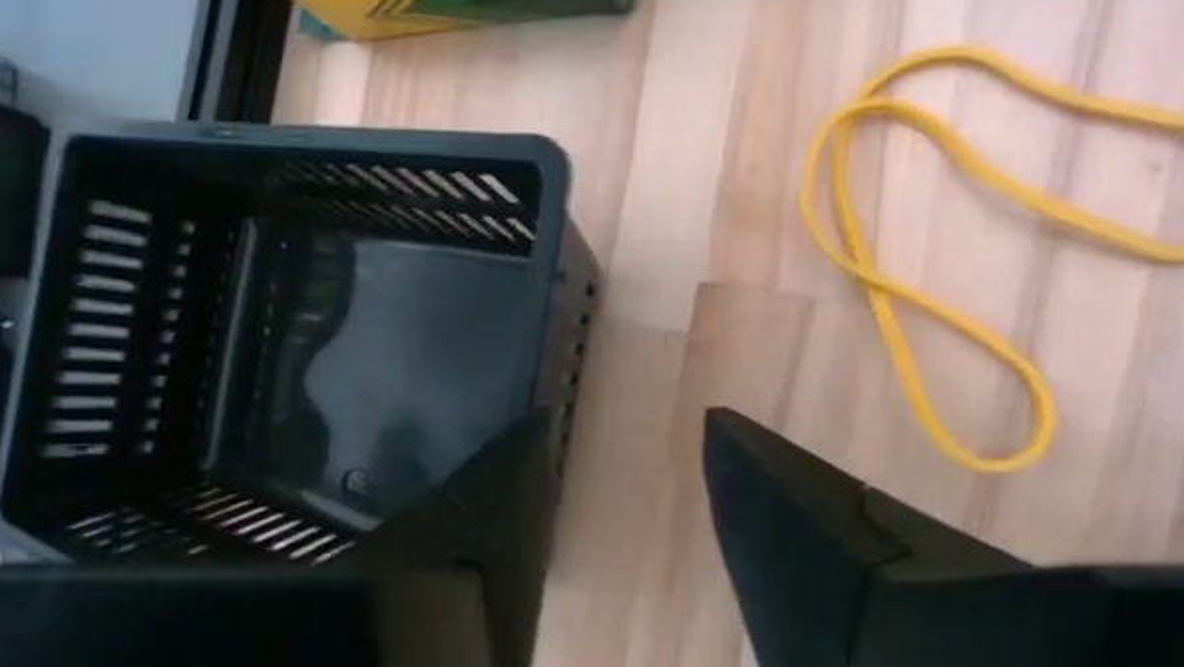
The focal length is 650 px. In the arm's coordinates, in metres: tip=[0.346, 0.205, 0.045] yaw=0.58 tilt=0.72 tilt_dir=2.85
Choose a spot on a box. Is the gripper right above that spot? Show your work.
Box: pixel (377, 0)
Where the gripper would land: (715, 442)
Offset right in the image ≈ -0.080 m
Offset up in the image ≈ 0.121 m
Image right, in the arm's axes = (cos(yaw), sin(yaw)) = (cos(0.58), sin(0.58)) = (0.836, 0.548)
Image up, in the arm's axes = (-sin(yaw), cos(yaw)) = (-0.548, 0.836)
Move = offset right × image right + offset up × image up = -0.080 × (0.836, 0.548) + 0.121 × (-0.548, 0.836) = (-0.133, 0.057) m
Target = tip + move = (0.346, 0.205) + (-0.133, 0.057) = (0.213, 0.262) m
Length of the move = √((-0.133)² + 0.057²) = 0.145 m
Lined up (within 0.02 m)? 0.145 ≥ 0.02, so no
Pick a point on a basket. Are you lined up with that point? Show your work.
Basket: pixel (315, 291)
Where the gripper would land: (715, 442)
Offset right in the image ≈ -0.125 m
Offset up in the image ≈ 0.048 m
Image right, in the arm's axes = (cos(yaw), sin(yaw)) = (cos(0.58), sin(0.58)) = (0.836, 0.548)
Image up, in the arm's axes = (-sin(yaw), cos(yaw)) = (-0.548, 0.836)
Move = offset right × image right + offset up × image up = -0.125 × (0.836, 0.548) + 0.048 × (-0.548, 0.836) = (-0.131, -0.028) m
Target = tip + move = (0.346, 0.205) + (-0.131, -0.028) = (0.215, 0.177) m
Length of the move = √((-0.131)² + (-0.028)²) = 0.134 m
Lined up (within 0.02 m)? 0.134 ≥ 0.02, so no
